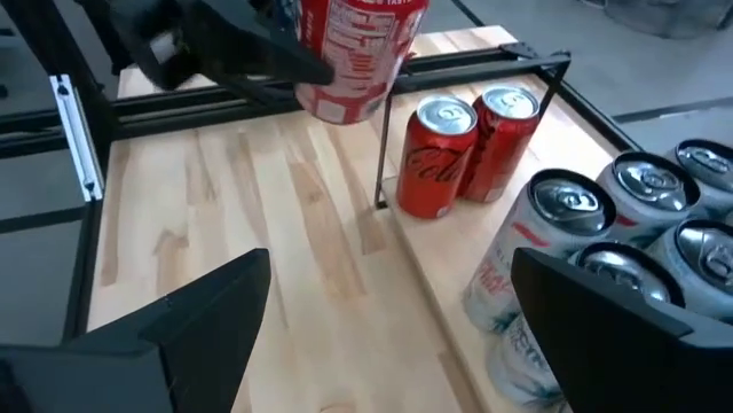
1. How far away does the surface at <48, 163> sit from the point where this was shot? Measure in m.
The depth is 1.648 metres.
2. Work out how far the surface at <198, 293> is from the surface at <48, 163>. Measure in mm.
roughly 2096 millimetres
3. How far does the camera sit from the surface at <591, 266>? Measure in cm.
Maybe 20.2 centimetres.
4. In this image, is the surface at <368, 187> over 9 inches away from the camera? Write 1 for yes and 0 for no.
1
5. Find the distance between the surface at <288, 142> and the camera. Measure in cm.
Roughly 54.7 centimetres.
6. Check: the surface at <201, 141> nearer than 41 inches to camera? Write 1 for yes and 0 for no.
1
